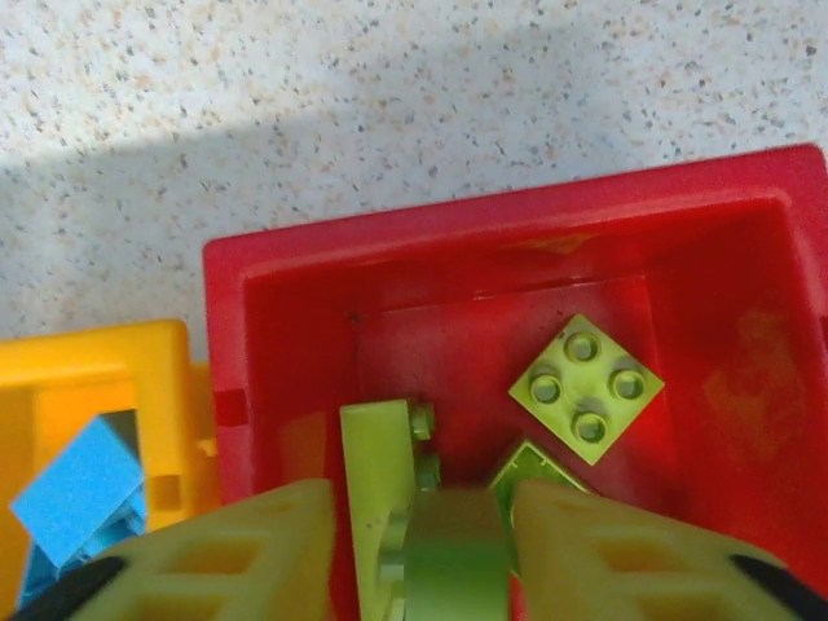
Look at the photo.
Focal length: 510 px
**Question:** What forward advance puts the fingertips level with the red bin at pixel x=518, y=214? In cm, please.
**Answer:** ~2.7 centimeters

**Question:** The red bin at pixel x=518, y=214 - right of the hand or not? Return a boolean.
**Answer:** true

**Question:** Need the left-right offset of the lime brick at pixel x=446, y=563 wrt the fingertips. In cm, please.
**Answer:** right: 0.4 centimeters

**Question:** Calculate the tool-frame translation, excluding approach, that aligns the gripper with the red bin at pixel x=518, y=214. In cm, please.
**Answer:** right: 1.8 centimeters; up: 4.7 centimeters

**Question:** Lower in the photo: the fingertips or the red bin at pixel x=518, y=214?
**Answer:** the fingertips

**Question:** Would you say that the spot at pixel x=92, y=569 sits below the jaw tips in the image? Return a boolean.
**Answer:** true

